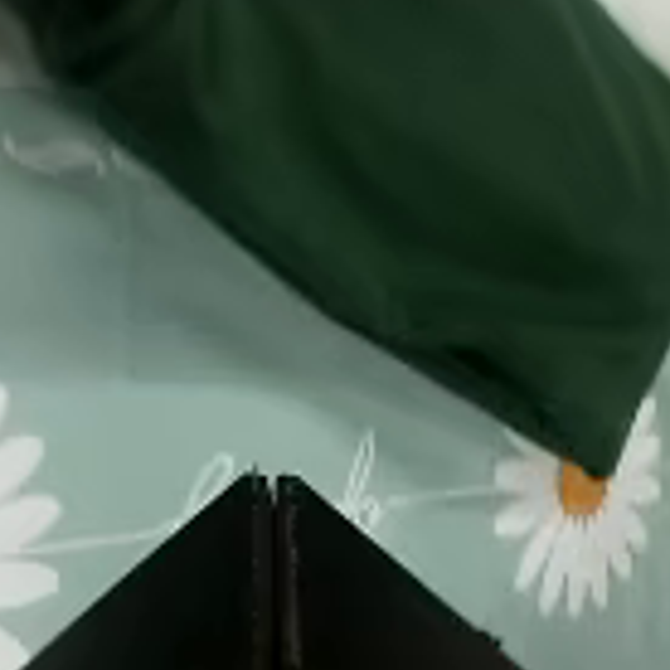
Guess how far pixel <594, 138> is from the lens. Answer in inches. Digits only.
17.5

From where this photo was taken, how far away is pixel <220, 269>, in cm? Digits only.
36.6

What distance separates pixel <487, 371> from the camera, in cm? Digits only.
43.8

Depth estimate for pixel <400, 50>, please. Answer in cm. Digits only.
38.8

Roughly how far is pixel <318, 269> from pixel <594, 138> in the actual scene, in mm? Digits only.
129

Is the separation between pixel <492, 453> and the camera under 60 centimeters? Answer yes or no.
yes

